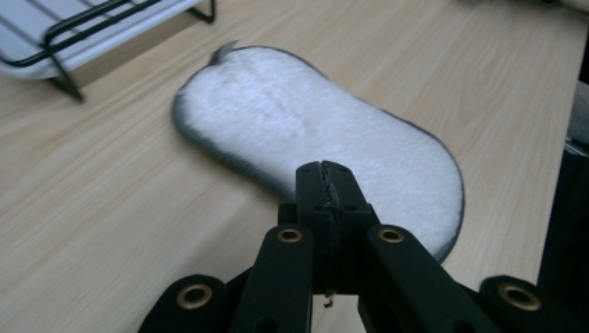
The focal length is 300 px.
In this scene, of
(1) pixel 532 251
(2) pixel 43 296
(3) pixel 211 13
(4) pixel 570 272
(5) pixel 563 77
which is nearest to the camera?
(2) pixel 43 296

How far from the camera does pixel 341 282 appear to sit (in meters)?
0.08

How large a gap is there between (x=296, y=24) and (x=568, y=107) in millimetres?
234

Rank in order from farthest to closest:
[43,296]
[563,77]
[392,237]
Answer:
[563,77]
[43,296]
[392,237]

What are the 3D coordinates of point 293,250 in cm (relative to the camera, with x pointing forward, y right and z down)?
(6.5, 0.0, 1.8)

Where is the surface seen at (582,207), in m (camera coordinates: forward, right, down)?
(0.270, 0.262, 0.038)

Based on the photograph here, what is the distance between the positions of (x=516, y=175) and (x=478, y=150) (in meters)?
0.03

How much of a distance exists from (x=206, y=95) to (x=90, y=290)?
0.350 ft

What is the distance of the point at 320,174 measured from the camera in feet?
0.33

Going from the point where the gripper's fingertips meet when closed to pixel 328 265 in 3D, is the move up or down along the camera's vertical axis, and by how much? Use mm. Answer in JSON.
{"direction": "down", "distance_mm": 19}

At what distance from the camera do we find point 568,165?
0.986 ft

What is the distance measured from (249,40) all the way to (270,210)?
133mm

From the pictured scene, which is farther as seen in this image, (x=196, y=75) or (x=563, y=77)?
(x=563, y=77)

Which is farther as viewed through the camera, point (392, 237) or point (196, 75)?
point (196, 75)

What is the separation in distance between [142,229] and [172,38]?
138mm

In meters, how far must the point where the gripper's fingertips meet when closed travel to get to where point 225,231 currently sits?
0.06

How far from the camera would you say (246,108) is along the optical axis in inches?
6.48

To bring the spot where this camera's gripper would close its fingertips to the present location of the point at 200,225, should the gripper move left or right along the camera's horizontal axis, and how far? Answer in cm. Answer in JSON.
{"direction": "left", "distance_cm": 5.5}

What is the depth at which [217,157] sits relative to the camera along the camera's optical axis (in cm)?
16.4

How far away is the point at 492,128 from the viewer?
8.52 inches

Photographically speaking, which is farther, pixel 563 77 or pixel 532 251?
pixel 563 77

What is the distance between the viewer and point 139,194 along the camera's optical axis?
147 millimetres

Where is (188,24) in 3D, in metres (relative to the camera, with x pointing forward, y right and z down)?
(0.218, -0.076, -0.103)

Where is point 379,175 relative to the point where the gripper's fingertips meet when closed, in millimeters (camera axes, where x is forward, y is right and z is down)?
(48, 36, -2)

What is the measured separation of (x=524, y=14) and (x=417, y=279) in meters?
0.39

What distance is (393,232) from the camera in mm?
72

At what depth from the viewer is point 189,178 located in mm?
156
